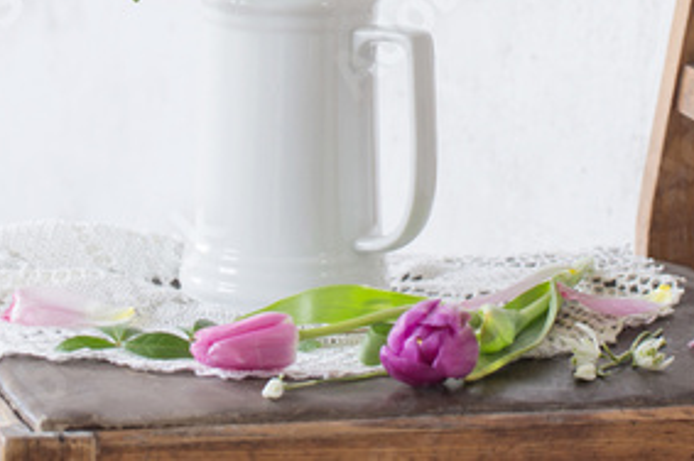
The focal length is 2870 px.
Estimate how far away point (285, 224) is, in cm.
140.0
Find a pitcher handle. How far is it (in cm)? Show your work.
Position in the image: (420, 128)
Edge pixels: (408, 28), (410, 241)
Apparent size = √((410 − 408)² + (241 − 28)²) = 213 px
True size ≈ 10.5 cm
Distance = focal length × true size / apparent size = 2870 × 10.5 / 213 = 141.5 cm
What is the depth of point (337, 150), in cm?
140.9
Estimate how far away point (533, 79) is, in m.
1.85
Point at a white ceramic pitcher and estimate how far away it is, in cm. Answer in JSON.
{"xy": [295, 128], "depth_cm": 139.9}
